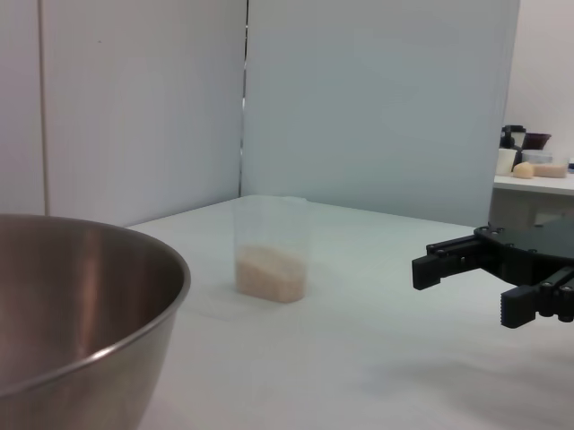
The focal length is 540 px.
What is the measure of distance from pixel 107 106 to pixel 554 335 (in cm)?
48.1

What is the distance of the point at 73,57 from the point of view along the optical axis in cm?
54.3

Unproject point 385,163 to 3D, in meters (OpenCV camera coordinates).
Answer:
(0.153, -0.080, 0.806)

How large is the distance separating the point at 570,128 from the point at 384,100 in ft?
5.662

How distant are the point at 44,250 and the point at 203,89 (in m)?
0.485

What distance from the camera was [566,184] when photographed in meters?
1.619

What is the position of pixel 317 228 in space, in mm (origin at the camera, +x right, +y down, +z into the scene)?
(48, 15, 704)

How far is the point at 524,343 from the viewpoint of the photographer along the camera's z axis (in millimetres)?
400

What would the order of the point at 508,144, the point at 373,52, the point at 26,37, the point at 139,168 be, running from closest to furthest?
1. the point at 26,37
2. the point at 139,168
3. the point at 373,52
4. the point at 508,144

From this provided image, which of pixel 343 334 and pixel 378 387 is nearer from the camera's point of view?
pixel 378 387

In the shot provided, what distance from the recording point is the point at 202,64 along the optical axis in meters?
0.736

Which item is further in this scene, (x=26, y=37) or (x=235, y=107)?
(x=235, y=107)

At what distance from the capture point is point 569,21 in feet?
6.925

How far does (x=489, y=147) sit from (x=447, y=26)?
173mm

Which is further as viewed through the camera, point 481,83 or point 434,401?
point 481,83

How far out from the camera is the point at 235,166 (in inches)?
33.94

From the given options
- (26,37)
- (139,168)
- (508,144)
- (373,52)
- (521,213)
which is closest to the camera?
(26,37)

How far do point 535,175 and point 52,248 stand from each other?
173.4 centimetres

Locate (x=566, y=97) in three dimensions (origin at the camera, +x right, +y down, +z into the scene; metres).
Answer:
(1.119, -0.473, 2.165)

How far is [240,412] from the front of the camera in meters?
0.293

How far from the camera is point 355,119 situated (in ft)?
2.642

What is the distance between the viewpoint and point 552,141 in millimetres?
2213

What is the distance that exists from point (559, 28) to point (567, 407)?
7.195ft
